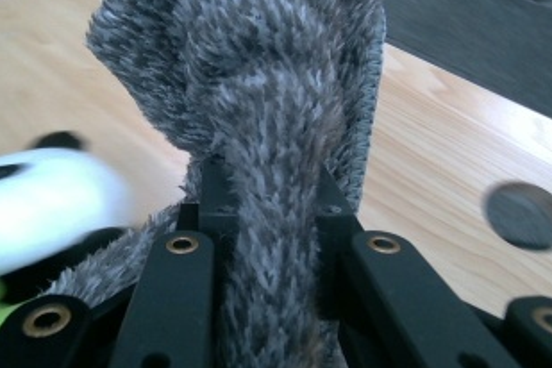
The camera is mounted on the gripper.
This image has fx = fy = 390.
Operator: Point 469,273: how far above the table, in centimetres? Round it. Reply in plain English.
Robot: Relative to the table, the height of point 469,273 is 0 cm.
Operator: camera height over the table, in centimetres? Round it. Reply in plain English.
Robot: The lens's height over the table is 26 cm.
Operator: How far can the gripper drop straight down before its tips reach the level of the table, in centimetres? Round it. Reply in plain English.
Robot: The tool tip's height over the table is 16 cm.
